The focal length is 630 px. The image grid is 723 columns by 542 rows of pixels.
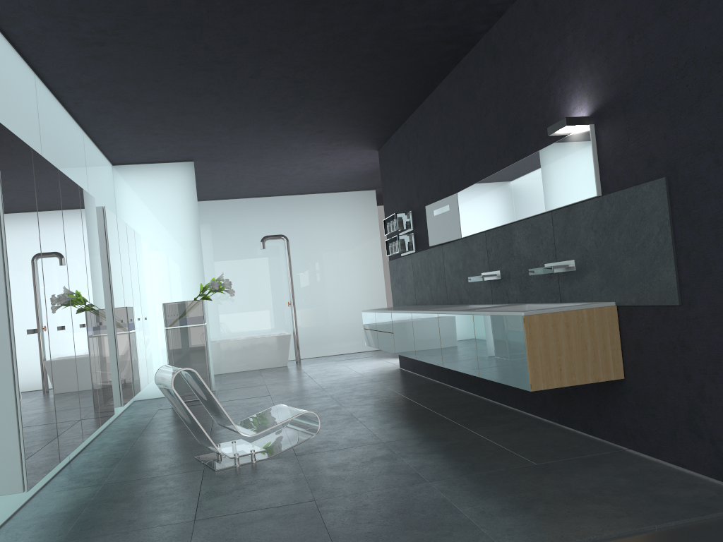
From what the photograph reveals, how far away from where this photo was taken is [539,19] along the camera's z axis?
17.1 ft

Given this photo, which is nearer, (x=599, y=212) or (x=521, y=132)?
(x=599, y=212)

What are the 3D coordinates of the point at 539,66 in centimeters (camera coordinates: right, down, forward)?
(150, -184, 530)

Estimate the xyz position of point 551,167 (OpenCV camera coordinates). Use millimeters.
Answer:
(1572, -967, 5172)

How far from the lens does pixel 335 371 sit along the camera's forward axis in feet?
37.0

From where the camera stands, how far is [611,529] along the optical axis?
318 centimetres

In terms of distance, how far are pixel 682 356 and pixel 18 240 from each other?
13.8 ft

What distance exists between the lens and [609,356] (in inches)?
177

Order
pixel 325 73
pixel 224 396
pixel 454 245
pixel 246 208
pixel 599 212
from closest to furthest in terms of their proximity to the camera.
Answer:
pixel 599 212, pixel 325 73, pixel 454 245, pixel 224 396, pixel 246 208

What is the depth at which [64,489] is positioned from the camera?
5.02m

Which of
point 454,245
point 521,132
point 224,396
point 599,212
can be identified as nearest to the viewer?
point 599,212

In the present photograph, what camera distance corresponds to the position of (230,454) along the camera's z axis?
5289 mm

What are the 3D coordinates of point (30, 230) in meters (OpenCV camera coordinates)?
(-2.21, -0.36, 4.17)

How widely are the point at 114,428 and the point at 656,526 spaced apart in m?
6.32

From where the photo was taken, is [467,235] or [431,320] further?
[467,235]

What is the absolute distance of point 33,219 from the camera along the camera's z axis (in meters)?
4.27

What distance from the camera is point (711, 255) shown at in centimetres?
360

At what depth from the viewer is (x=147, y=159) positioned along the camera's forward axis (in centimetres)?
985

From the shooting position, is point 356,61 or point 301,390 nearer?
point 356,61

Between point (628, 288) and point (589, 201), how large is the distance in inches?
30.0

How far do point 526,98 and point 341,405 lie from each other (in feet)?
13.6

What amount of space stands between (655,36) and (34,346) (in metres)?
4.39

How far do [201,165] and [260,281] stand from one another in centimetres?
407
